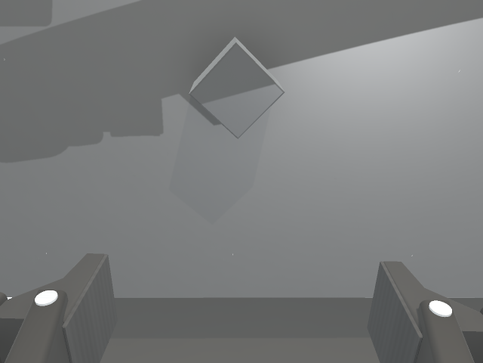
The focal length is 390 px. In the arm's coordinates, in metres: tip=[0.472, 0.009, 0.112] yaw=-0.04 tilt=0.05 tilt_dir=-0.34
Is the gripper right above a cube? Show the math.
Cube: pixel (236, 88)
Going straight down, the gripper lands at: (233, 109)
Error right in the picture ≈ 0.002 m
Error up in the picture ≈ 0.016 m
Picture right, in the arm's axes = (cos(yaw), sin(yaw)) = (cos(-0.04), sin(-0.04)) = (0.999, -0.040)
Picture up, in the arm's axes = (-sin(yaw), cos(yaw)) = (0.040, 0.999)
Move = error right × picture right + error up × picture up = 0.002 × (0.999, -0.040) + 0.016 × (0.040, 0.999) = (0.003, 0.016) m
New position = tip + move = (0.472, 0.009) + (0.003, 0.016) = (0.475, 0.025) m
Length of the move = √(0.003² + 0.016²) = 0.016 m
Lined up (within 0.02 m)? 0.016 < 0.02, so yes
